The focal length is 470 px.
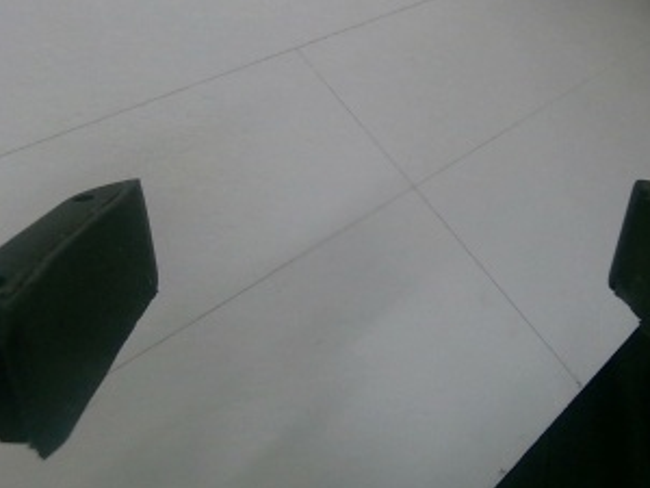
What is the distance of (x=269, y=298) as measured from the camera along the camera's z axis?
175 millimetres

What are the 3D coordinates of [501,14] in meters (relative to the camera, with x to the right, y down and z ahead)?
(0.106, -0.139, 0.275)

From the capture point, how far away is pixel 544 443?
6.61 inches

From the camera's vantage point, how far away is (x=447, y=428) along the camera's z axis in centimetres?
16.6

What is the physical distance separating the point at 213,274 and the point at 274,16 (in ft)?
0.467

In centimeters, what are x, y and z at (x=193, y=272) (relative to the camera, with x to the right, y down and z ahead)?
(-4.7, 1.0, 17.5)

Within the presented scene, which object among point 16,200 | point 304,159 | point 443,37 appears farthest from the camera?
point 443,37

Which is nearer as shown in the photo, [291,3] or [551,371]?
[551,371]

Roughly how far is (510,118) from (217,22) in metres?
0.154

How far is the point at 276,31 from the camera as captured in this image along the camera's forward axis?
0.770 ft

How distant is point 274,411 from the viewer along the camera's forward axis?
0.519ft

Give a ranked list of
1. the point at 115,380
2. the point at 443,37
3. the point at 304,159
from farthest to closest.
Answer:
1. the point at 443,37
2. the point at 304,159
3. the point at 115,380

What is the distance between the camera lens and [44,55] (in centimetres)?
20.4

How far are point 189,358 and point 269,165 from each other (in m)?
0.085

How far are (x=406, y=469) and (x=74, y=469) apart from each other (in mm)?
102

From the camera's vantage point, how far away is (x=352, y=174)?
206 millimetres

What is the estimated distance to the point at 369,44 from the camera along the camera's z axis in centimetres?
24.3

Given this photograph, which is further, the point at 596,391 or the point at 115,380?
the point at 596,391

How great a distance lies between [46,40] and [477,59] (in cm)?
20.9

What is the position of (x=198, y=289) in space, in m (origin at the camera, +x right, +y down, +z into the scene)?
(-0.045, 0.016, 0.172)

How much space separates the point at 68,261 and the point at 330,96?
176mm

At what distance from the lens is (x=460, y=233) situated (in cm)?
20.3

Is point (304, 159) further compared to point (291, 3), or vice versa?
point (291, 3)
